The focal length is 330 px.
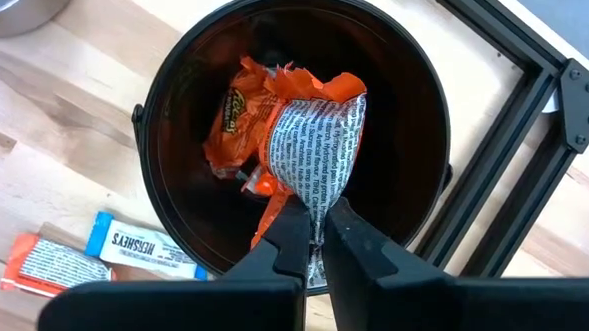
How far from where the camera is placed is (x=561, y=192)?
31.6 cm

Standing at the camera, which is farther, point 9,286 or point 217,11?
point 9,286

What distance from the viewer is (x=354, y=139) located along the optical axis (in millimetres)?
101

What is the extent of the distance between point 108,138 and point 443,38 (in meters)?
0.284

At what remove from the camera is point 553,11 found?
285 mm

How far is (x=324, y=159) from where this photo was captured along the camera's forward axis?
3.95 inches

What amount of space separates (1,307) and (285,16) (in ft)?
0.978

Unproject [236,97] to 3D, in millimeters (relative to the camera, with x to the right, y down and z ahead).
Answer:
(-38, -45, 212)

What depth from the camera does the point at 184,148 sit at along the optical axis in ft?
0.626

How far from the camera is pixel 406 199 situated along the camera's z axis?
18.2 centimetres

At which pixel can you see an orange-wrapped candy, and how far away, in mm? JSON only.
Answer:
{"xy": [318, 133], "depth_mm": 101}

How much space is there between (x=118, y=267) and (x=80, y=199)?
0.060 meters

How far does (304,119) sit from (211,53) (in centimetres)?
9.5

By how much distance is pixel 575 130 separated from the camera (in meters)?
0.285

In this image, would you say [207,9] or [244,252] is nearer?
[244,252]

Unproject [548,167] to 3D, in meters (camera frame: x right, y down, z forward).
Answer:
(0.227, 0.002, 0.291)

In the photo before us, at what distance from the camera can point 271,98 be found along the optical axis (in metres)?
0.204

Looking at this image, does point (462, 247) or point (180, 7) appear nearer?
point (180, 7)
